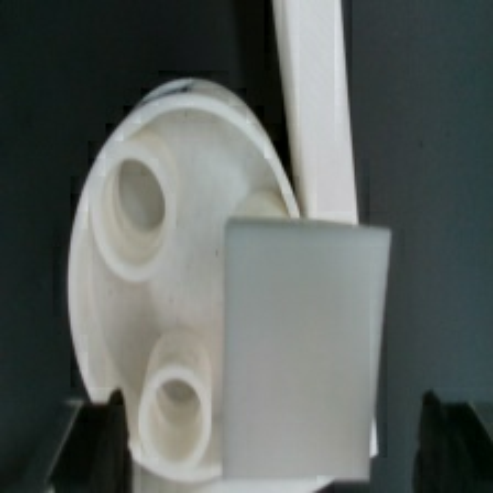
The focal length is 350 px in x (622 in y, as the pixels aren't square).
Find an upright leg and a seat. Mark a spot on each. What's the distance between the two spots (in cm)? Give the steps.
Upright leg: pixel (309, 331), depth ≈ 7.6 cm
Seat: pixel (144, 243), depth ≈ 15.0 cm
Offset across the image ≈ 6.0 cm
Depth offset = 15.0 − 7.6 = 7.4 cm
Straight-line distance = √(offset across the image² + depth offset²) = √(6.0² + 7.4²) = 9.5 cm
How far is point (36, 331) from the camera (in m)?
0.174
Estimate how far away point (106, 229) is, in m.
0.137
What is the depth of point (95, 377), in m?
0.149
